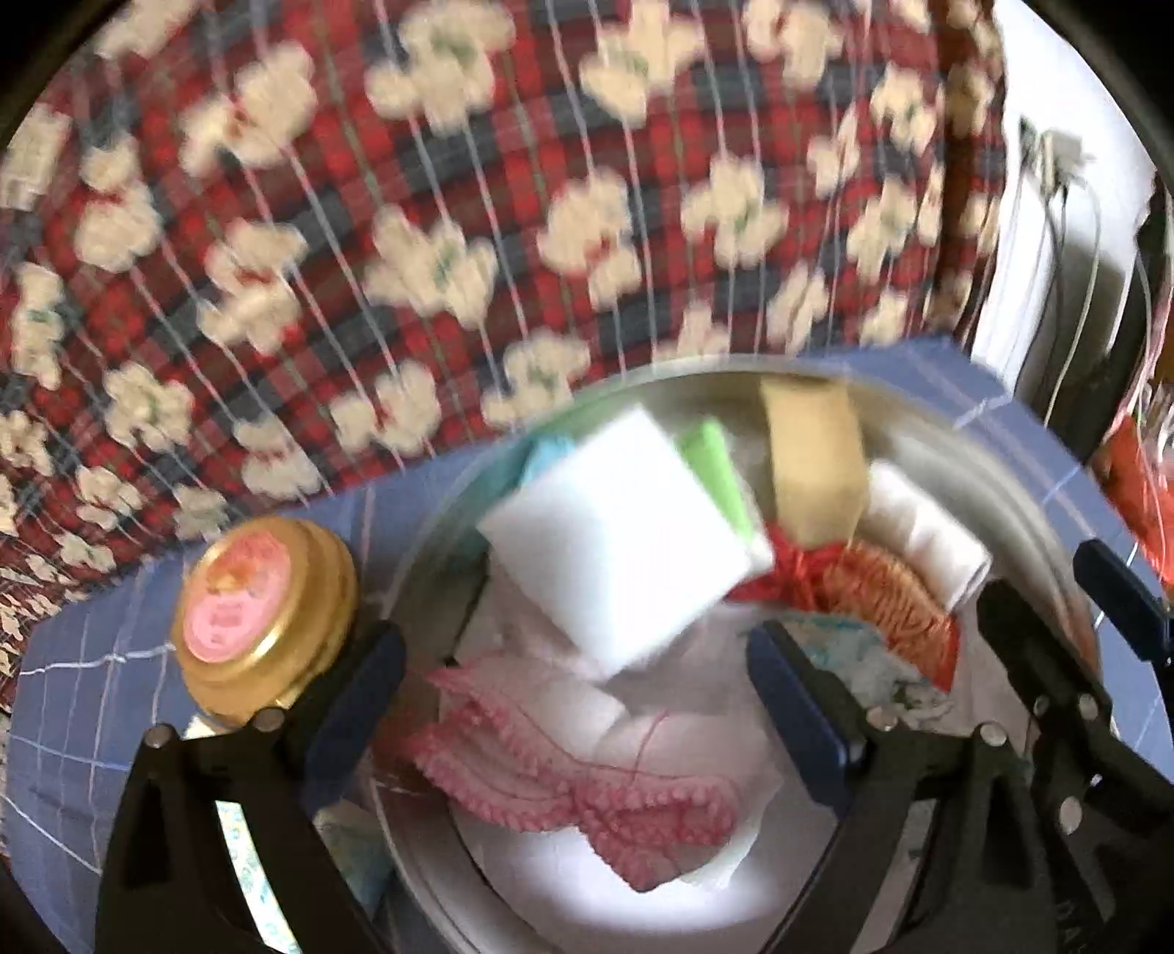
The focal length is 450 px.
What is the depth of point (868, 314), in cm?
30.4
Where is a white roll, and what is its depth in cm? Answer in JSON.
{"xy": [929, 536], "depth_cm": 14.6}
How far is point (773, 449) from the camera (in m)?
0.172
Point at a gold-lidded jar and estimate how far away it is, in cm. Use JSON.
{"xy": [265, 617], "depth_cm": 15.7}
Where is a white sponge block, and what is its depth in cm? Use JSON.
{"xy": [617, 529], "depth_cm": 11.8}
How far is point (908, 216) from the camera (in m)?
0.237
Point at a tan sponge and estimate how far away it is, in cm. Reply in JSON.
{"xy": [811, 463], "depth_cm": 16.4}
